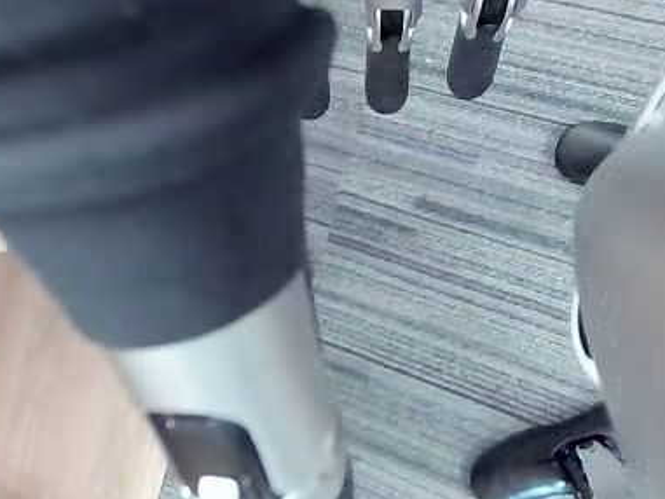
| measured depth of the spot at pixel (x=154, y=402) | 61mm. |
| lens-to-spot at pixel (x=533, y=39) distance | 535mm. |
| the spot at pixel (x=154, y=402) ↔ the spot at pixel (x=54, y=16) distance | 41mm. |
